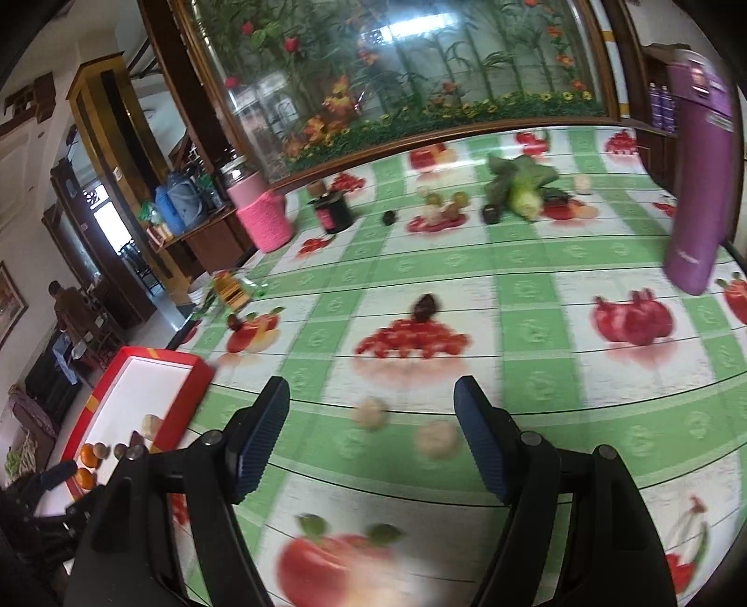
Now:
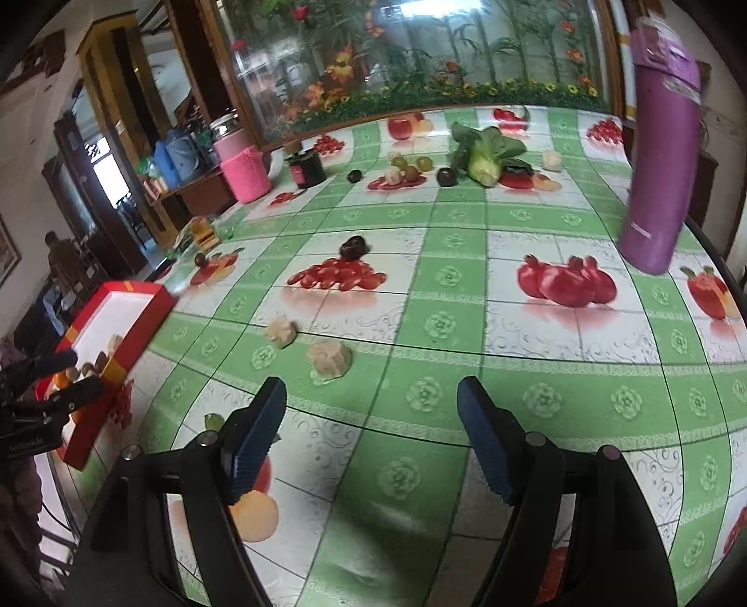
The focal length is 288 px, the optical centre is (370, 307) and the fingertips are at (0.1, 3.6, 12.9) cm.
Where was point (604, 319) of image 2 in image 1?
[670, 351]
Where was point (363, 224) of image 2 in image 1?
[421, 275]
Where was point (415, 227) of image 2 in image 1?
[480, 276]
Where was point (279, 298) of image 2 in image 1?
[351, 370]
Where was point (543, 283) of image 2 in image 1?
[616, 325]
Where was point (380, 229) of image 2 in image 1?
[442, 281]
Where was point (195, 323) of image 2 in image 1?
[247, 402]
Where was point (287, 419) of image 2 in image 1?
[404, 509]
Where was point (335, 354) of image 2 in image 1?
[445, 435]
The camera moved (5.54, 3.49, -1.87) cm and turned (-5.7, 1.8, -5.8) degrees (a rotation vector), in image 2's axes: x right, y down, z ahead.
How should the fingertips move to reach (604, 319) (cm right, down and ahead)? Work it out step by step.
In image 1: (670, 351)
Lens distortion: too large to triangulate
Depth by eye ≈ 15.1 cm
Right of the camera ≈ 16.3 cm
Down from the camera ≈ 0.8 cm
From the fingertips = (right, down, depth) - fingertips = (16.3, 0.8, 15.1) - (0.1, 3.6, 12.9) = (16.2, -2.8, 2.2) cm
Between the fingers? no
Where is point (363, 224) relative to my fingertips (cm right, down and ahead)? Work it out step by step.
In image 1: (421, 275)
Lens distortion: small
Without the rotation = (421, 275) rotated by (5.7, -1.8, 5.8) degrees = (417, 251)
Shift in x = 417 - 363 = 54 px
Pixels from centre = 417 - 370 = 47 px
Depth = (focal length × move right - pixels from centre × move ahead) / shift = (288 × 5.54 - 47 × (-1.87)) / 54 = (1595.52 - (-87.89)) / 54 = 1683.41 / 54 = 31.2 cm
Right of the camera ≈ -0.8 cm
Down from the camera ≈ -9.3 cm
From the fingertips = (right, down, depth) - fingertips = (-0.8, -9.3, 31.2) - (0.1, 3.6, 12.9) = (-0.9, -12.9, 18.3) cm
Between the fingers? no
